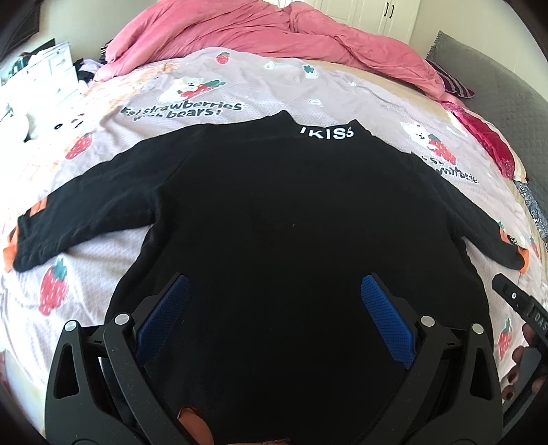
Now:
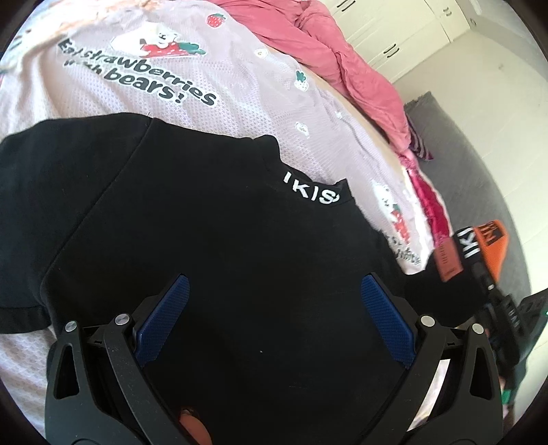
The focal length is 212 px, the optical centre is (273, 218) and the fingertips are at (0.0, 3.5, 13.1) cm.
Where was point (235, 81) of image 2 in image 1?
[252, 90]
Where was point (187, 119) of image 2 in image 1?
[226, 120]
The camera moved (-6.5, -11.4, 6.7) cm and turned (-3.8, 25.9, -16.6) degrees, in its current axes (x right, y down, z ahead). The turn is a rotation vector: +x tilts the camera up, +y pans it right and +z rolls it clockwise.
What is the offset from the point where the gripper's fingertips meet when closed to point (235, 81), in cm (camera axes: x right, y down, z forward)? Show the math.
Match in image 1: (252, 90)
Lens distortion: too large to triangulate
Depth by eye: about 25.0 cm
Right of the camera: about -5.4 cm
Down from the camera: about -19.3 cm
From the fingertips = (right, down, depth) - fingertips = (-5.4, -19.3, 25.0) - (0.0, 3.5, 13.1) = (-5.4, -22.8, 11.9) cm
Between the fingers? no
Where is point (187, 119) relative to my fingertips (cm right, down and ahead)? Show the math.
Match in image 1: (226, 120)
Lens distortion: too large to triangulate
Depth by eye: about 18.2 cm
Right of the camera: about -8.6 cm
Down from the camera: about -9.9 cm
From the fingertips = (right, down, depth) - fingertips = (-8.6, -9.9, 18.2) - (0.0, 3.5, 13.1) = (-8.6, -13.4, 5.1) cm
Between the fingers? no
